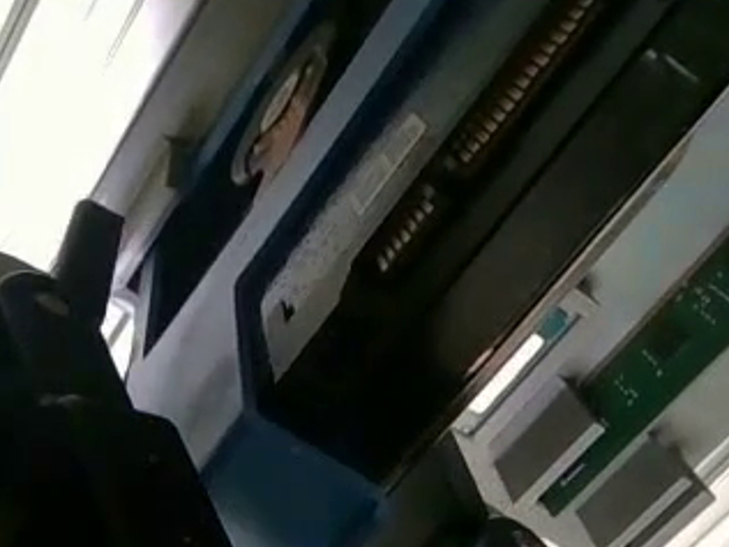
- the spot at (358, 513) depth from viewpoint: 10.8 cm
- the spot at (158, 308) depth from viewpoint: 17.6 cm
- the spot at (644, 273) depth from viewpoint: 27.4 cm
